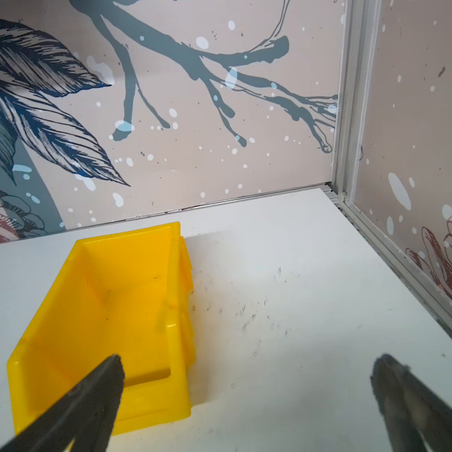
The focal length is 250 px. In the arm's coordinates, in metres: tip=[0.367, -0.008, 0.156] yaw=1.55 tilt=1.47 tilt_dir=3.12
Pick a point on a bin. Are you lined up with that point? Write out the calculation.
Bin: at (107, 298)
Where the gripper would land if it went straight down: below the image
Offset right in the image ~ -0.178 m
Offset up in the image ~ 0.166 m
Image right, in the arm's axes = (cos(yaw), sin(yaw)) = (cos(1.55), sin(1.55)) = (0.021, 1.000)
Image up, in the arm's axes = (-sin(yaw), cos(yaw)) = (-1.000, 0.021)
Move = offset right * image right + offset up * image up = -0.178 * (0.021, 1.000) + 0.166 * (-1.000, 0.021) = (-0.170, -0.175) m
Target = tip + move = (0.367, -0.008) + (-0.170, -0.175) = (0.197, -0.183) m
Length of the move = sqrt((-0.170)**2 + (-0.175)**2) = 0.244 m
Lined up (within 0.02 m)? 0.244 >= 0.02, so no
